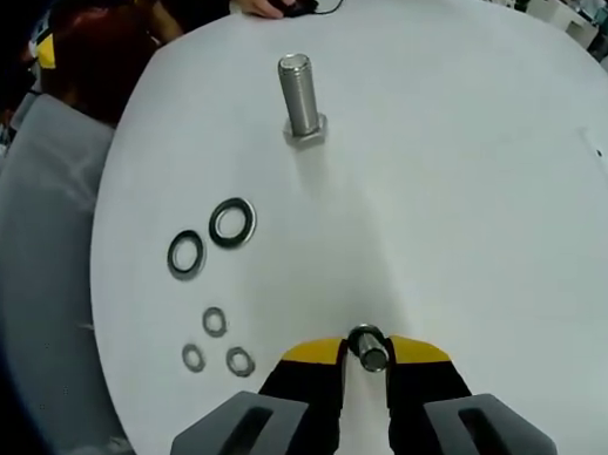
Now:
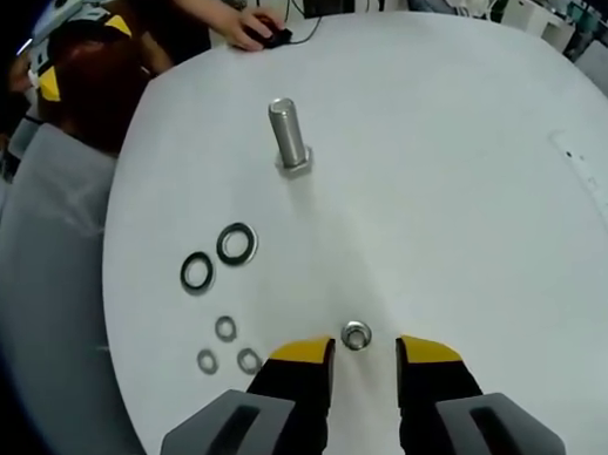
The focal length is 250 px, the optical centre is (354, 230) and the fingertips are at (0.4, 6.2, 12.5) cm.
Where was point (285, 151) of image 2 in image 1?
[296, 117]
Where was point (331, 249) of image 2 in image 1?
[342, 232]
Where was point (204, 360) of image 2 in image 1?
[190, 356]
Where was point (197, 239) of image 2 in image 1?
[189, 216]
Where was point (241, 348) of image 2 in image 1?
[230, 345]
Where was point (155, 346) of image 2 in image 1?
[139, 336]
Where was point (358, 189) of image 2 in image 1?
[378, 165]
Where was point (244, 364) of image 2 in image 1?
[233, 364]
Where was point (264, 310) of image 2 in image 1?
[259, 301]
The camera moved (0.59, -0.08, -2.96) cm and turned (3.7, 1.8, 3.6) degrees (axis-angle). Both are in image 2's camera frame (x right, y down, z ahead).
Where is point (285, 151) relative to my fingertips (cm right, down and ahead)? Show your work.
Match in image 1: (296, 117)
Lens distortion: too large to triangulate
Depth by eye ≈ 18.5 cm
Right of the camera ≈ -5.4 cm
Down from the camera ≈ -6.2 cm
Offset = (right, down, depth) - fingertips = (-5.4, -6.2, 18.5) - (0.4, 6.2, 12.5) = (-5.8, -12.4, 6.0) cm
Would closing now pinch that exact spot? no
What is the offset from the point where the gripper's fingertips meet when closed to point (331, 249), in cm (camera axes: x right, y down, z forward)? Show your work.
Match in image 1: (342, 232)
Lens distortion: small
Corrected for the turn = (342, 232) rotated by (-3.7, -1.8, -3.6) degrees = (335, 249)
Shift in x = 335 - 331 = 4 px, too small to triangulate
Depth by eye ≈ 18.0 cm
Right of the camera = (x - centre x) · depth / focal length = (331 - 354) · 18.0 / 250 = -1.7 cm
Down from the camera = (y - centre y) · depth / focal length = (249 - 230) · 18.0 / 250 = 1.4 cm
Offset = (right, down, depth) - fingertips = (-1.7, 1.4, 18.0) - (0.4, 6.2, 12.5) = (-2.1, -4.8, 5.5) cm
Would closing now pinch that exact spot? no
